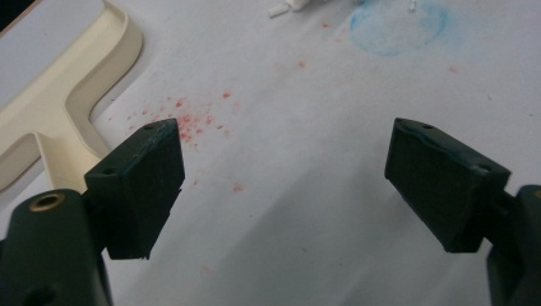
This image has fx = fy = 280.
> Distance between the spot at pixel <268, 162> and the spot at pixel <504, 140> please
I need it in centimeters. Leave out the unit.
9.4
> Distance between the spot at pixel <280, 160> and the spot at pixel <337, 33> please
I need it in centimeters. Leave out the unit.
7.9
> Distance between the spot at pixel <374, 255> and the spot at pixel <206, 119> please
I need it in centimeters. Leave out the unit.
10.9
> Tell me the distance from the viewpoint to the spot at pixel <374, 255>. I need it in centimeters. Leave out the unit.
10.1
